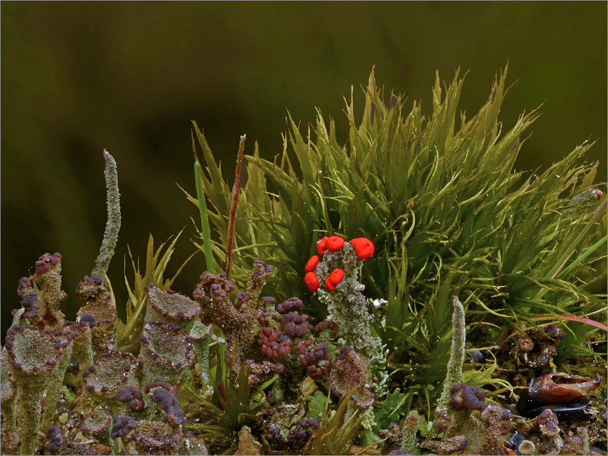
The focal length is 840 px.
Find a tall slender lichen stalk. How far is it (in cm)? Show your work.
Position in the image: (110, 222)
Endpoints: (107, 150), (112, 300)
Apparent size = sqrt((112 - 107)^2 + (300 - 150)^2) = 150 px
Actual size: about 1.5 cm
Distance = focal length * actual size / apparent size = 840 * 1.5 / 150 = 8.4 cm
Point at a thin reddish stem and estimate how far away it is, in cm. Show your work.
Position in the image: (233, 207)
Endpoints: (226, 278), (242, 135)
Apparent size = sqrt((242 - 226)^2 + (278 - 135)^2) = 144 px
Actual size: about 1.4 cm
Distance = focal length * actual size / apparent size = 840 * 1.4 / 144 = 8.2 cm
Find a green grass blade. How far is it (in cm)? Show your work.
Position in the image: (203, 216)
Endpoints: (196, 162), (211, 272)
Apparent size = sqrt((211 - 196)^2 + (272 - 162)^2) = 111 px
Actual size: about 1.2 cm
Distance = focal length * actual size / apparent size = 840 * 1.2 / 111 = 9.1 cm
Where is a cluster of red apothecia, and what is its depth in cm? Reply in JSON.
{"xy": [337, 273], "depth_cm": 7.9}
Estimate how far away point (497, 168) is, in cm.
10.2
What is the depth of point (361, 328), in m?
0.08
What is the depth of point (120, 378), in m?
0.07
